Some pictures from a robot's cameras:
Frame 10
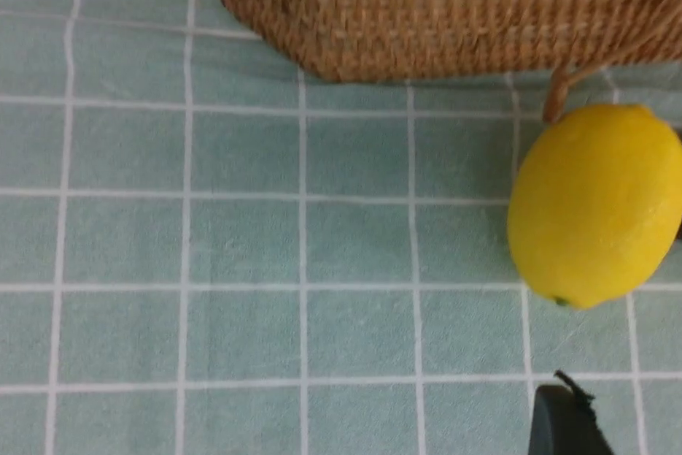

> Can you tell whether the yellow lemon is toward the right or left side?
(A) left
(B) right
B
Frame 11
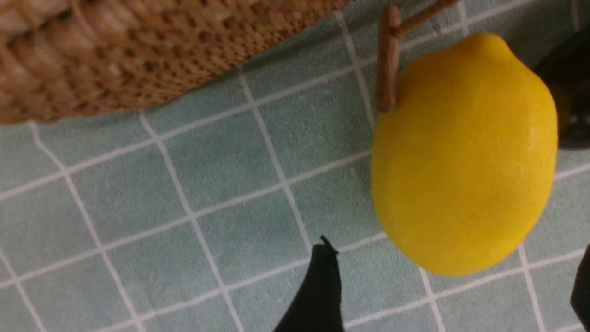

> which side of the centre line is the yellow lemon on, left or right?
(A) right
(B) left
A
